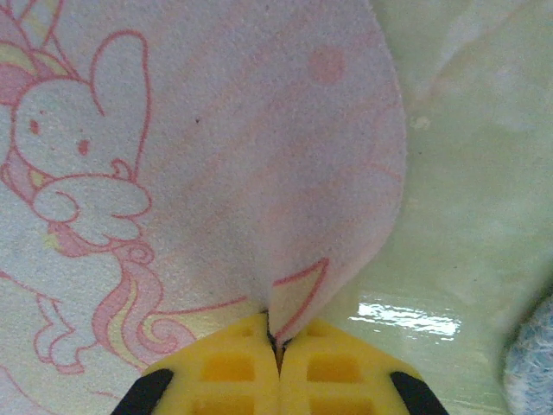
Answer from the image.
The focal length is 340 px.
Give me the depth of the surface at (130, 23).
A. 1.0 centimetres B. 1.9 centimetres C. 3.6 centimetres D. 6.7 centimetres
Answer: D.
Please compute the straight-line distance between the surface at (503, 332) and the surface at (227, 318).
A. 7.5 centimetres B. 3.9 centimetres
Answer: A.
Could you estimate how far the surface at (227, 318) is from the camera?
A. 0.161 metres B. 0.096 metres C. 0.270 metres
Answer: B.
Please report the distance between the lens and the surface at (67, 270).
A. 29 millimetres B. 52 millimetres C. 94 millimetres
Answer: C.
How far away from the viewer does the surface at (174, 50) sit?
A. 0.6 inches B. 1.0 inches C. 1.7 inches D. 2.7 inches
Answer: D.
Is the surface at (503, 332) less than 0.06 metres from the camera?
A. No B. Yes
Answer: A.
